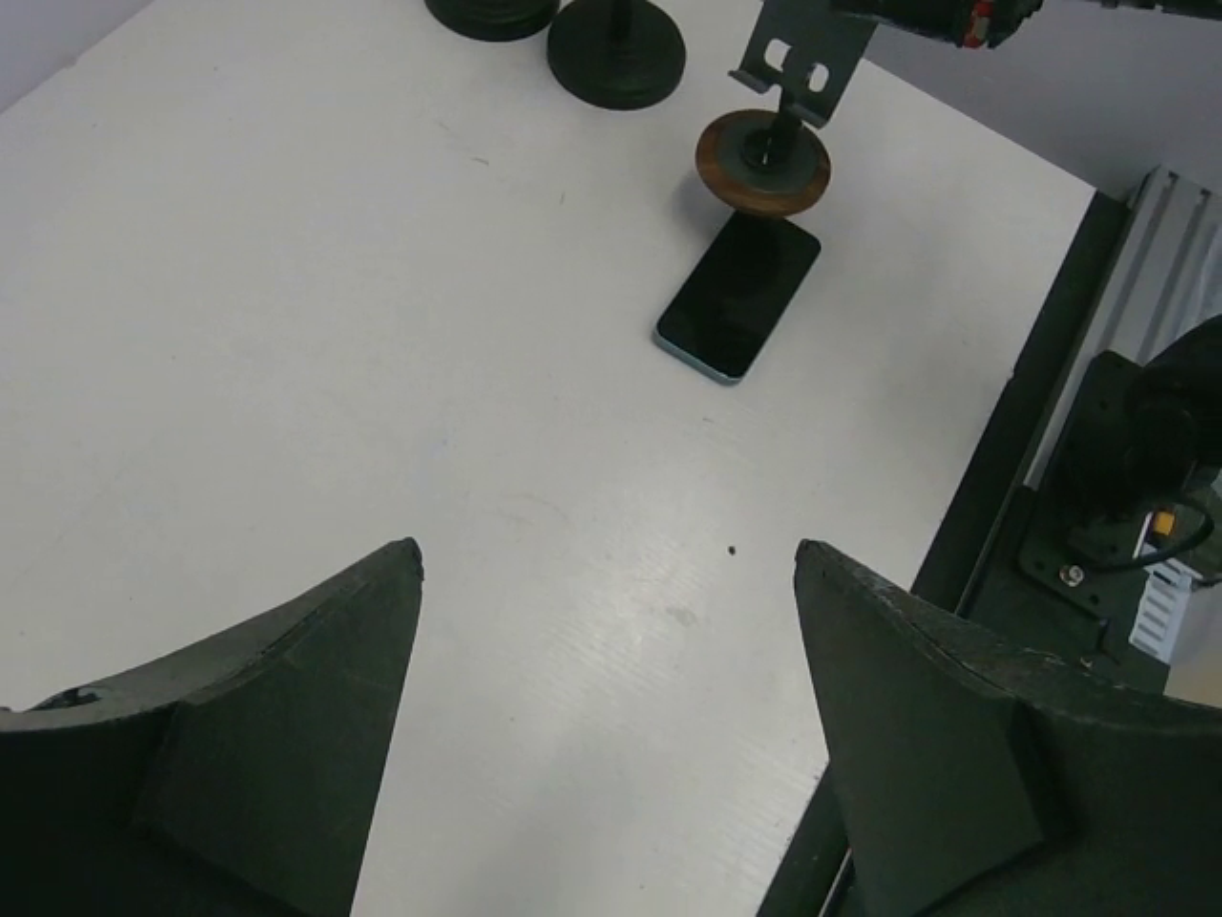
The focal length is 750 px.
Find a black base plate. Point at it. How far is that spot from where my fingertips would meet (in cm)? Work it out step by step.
Where the fingertips would meet: pixel (606, 556), depth ≈ 14.9 cm
Black base plate: pixel (625, 75), depth ≈ 57.5 cm
Forward = object depth - fingertip depth = 57.5 - 14.9 = 42.6 cm
Right of the fingertips ≈ 0.9 cm
Down from the fingertips ≈ -32.2 cm
Total distance = √(forward² + right² + down²) = √(42.6² + 0.9² + (-32.2)²) = 53.4 cm
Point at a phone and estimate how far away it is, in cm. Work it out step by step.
Location: (715, 325)
Opposite edges: (697, 267), (778, 318)
Size in pixels = √((778 - 697)² + (318 - 267)²) = 96 px
Physical size ≈ 6.8 cm
Depth = focal length · physical size / size in pixels = 750 · 6.8 / 96 = 53.1 cm
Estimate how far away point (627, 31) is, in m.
0.578
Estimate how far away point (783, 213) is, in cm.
50.1
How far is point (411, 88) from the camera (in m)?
0.565
